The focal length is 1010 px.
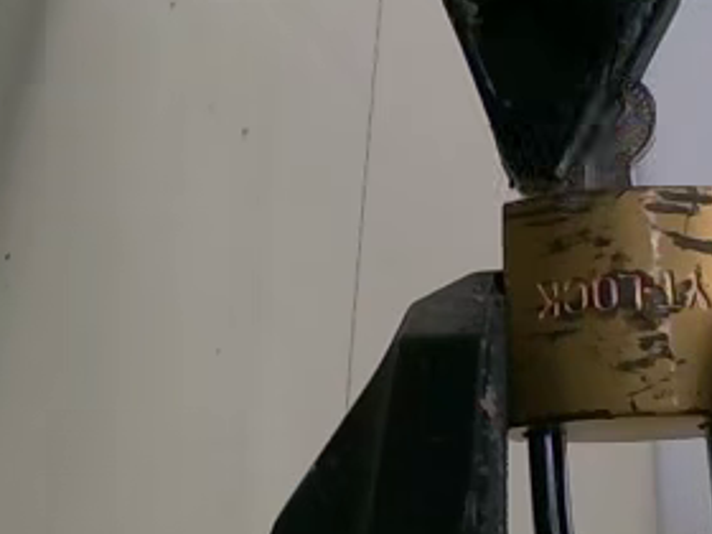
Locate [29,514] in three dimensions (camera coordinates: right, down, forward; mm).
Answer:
(-55, 42, 185)

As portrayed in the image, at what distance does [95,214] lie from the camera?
208 millimetres

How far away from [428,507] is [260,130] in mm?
211

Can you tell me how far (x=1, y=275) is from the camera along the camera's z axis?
18.5cm

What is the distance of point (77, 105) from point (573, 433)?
0.143 meters

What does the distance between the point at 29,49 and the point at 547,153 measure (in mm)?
131

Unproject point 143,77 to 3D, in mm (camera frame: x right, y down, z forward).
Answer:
(-46, -42, 229)

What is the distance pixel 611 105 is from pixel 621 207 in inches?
0.48

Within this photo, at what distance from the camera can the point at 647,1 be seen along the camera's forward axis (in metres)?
0.093

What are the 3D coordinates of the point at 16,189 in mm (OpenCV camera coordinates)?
(-60, -14, 191)

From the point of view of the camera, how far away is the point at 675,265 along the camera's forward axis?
0.292ft

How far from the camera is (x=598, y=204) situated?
9.2 cm

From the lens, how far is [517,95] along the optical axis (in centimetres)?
9.8

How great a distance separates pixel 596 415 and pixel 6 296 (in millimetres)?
128

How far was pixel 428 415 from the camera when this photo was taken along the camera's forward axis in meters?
0.072

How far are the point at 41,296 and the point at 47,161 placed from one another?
0.026m

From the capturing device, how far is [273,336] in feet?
0.859

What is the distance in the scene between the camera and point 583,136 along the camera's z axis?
9.8 centimetres
